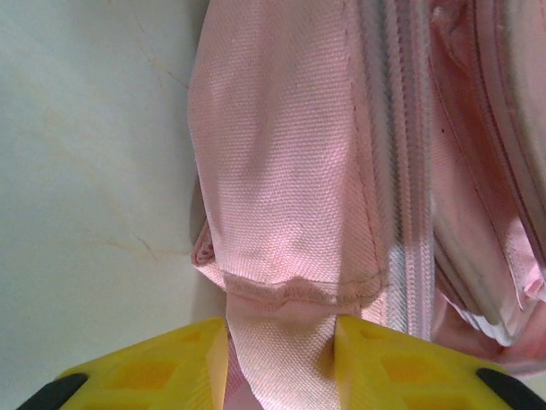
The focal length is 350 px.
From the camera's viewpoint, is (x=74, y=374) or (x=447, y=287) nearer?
(x=74, y=374)

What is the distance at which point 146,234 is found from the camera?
0.325 feet

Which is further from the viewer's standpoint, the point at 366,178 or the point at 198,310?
the point at 198,310

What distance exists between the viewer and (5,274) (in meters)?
0.078

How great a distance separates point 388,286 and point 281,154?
0.040m

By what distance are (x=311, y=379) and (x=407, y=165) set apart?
58mm

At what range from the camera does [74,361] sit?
92 millimetres

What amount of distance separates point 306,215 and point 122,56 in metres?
0.060

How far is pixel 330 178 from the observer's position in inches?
2.95

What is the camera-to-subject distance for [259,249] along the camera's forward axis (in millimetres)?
88

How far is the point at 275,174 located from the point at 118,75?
0.047 metres

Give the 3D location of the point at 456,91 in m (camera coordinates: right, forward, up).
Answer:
(0.055, 0.104, 0.034)

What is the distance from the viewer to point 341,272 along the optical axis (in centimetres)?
8.1

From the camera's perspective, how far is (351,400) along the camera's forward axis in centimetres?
7.7

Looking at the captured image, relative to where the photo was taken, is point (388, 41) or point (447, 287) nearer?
point (388, 41)

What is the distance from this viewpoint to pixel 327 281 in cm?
8.3

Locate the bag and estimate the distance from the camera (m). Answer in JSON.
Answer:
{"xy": [292, 169], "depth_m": 0.077}

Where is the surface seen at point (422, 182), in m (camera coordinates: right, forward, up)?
(0.033, 0.076, 0.005)
